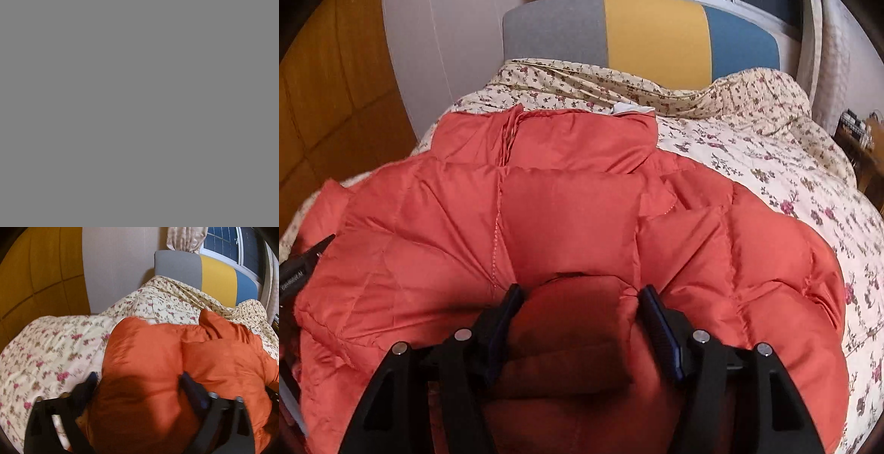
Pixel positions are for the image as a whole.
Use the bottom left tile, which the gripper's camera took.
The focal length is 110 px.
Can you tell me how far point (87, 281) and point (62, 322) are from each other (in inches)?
50.45

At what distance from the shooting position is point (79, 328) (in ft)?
0.865

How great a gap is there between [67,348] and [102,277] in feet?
4.294

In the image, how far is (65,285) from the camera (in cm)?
89.4

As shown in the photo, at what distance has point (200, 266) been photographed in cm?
59.7

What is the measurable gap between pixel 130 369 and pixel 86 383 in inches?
1.76

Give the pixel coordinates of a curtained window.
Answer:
(222, 242)

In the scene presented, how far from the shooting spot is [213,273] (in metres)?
0.586

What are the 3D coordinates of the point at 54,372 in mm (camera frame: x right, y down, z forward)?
(-168, 58, 160)

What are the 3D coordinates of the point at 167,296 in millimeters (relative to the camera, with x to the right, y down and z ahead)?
(206, -352, 731)

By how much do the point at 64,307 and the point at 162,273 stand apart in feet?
3.584

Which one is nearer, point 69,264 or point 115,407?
point 115,407

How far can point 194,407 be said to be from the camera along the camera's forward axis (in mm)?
71

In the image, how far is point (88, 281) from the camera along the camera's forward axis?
120.7cm

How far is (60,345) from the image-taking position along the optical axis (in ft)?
0.717

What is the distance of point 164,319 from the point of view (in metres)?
0.413

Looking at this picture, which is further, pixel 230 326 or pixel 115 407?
pixel 230 326

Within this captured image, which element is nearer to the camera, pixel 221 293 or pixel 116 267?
pixel 221 293
